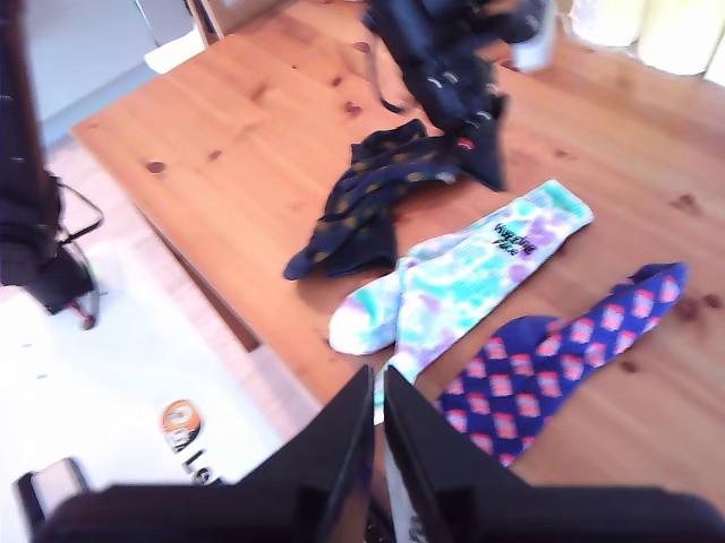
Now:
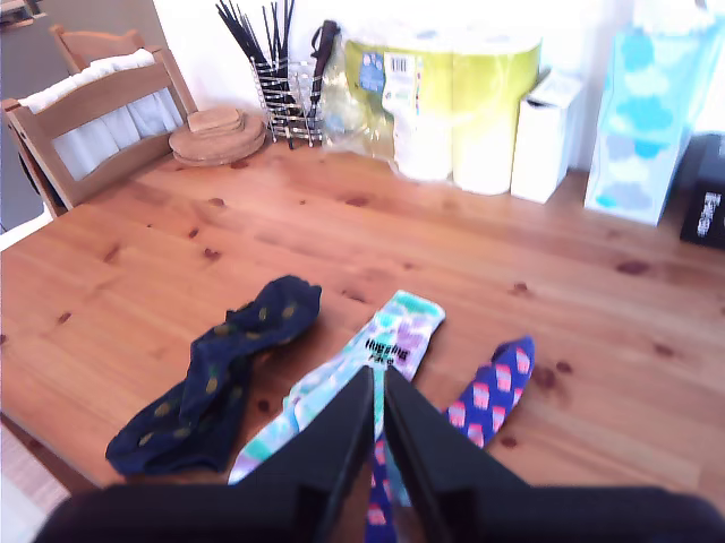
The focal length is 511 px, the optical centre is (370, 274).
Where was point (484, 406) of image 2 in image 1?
[613, 328]
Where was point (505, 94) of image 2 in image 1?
out of view
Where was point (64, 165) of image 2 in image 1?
out of view
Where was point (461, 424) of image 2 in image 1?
[584, 341]
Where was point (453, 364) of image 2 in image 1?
[587, 274]
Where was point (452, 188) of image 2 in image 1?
[632, 61]
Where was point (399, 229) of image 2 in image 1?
[557, 106]
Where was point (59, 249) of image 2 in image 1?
[210, 81]
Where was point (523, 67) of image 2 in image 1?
out of view
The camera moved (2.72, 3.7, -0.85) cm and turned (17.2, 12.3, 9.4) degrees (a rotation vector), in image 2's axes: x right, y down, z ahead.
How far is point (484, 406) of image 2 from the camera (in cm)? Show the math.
Match in image 1: (613, 328)
Lens distortion: small
With the camera's turn undone = (613, 328) rotated by (-17.2, -12.3, -9.4) degrees = (518, 449)
Disparity in y = 449 − 406 = 43 px
Pixels from centre = 449 − 274 = 175 px
Depth = (focal length × move down − pixels from centre × move ahead) ÷ disparity = (511 × 3.7 − 175 × (-0.85)) ÷ 43 = (1890.7 − (-148.75)) ÷ 43 = 2039.45 ÷ 43 = 47.4 cm
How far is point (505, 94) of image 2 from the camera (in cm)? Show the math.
Match in image 1: out of view, so can't triangulate
Depth ≈ 70.0 cm
